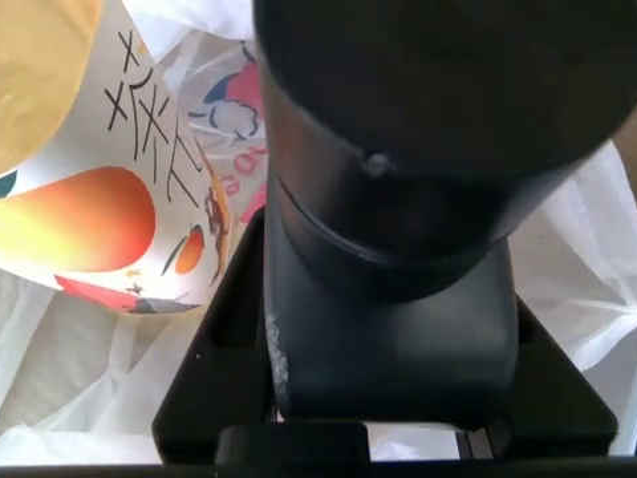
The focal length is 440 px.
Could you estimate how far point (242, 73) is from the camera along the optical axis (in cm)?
22.7

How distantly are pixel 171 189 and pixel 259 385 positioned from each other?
66mm

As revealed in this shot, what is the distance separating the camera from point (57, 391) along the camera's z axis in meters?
0.178

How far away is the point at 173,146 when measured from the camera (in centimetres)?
11.8

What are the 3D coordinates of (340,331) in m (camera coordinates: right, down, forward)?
(0.003, 0.015, 0.069)

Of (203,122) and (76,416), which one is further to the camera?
(203,122)

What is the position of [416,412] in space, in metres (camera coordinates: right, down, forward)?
(0.016, 0.028, 0.069)

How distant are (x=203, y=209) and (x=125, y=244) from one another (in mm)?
37

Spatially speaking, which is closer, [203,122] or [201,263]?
[201,263]

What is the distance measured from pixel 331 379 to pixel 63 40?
0.073m

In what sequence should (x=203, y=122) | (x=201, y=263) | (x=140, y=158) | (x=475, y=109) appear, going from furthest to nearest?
(x=203, y=122)
(x=201, y=263)
(x=140, y=158)
(x=475, y=109)

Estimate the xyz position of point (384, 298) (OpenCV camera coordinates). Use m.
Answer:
(0.010, 0.009, 0.067)

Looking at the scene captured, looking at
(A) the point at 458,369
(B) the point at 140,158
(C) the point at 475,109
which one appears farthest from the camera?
(B) the point at 140,158

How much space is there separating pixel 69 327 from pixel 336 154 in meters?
0.187

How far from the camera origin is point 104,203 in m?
0.097

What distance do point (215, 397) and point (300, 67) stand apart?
5.7 centimetres

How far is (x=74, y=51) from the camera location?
7.6cm

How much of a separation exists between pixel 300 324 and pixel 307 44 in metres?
0.042

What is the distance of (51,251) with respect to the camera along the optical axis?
0.101 meters

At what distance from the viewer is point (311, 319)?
69 millimetres

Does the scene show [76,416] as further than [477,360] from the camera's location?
Yes

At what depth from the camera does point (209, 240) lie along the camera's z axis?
0.154 metres

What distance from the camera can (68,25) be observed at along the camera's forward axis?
7.4 cm
